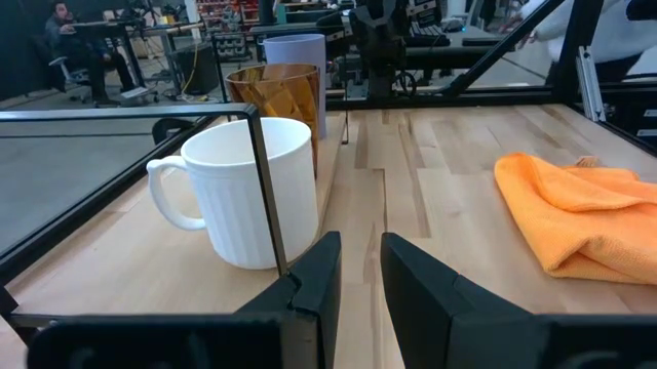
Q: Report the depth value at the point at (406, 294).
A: It's about 3.1 inches away.
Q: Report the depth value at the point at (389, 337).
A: It's about 8.8 inches away.
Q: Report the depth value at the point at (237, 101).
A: It's about 13.0 inches away.
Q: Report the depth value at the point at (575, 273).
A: It's about 10.5 inches away.
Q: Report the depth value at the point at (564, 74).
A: It's about 25.7 inches away.
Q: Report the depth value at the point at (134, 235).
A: It's about 13.9 inches away.
